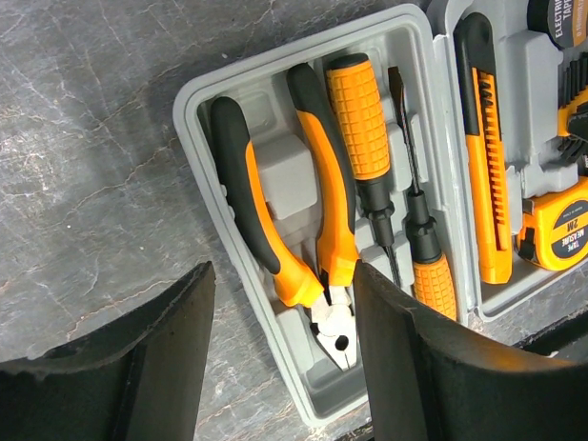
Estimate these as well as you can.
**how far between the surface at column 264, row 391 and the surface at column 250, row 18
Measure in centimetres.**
19.9

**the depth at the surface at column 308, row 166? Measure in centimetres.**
18.4

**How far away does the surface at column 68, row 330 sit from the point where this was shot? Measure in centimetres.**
18.5

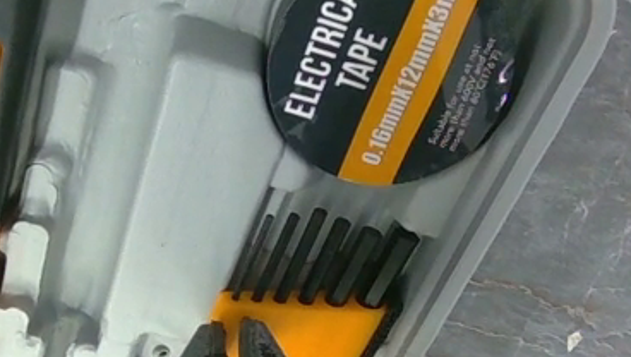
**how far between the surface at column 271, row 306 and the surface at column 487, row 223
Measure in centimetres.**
4.6

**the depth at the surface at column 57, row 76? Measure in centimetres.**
13.7

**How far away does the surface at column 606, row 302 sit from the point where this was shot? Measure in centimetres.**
17.7

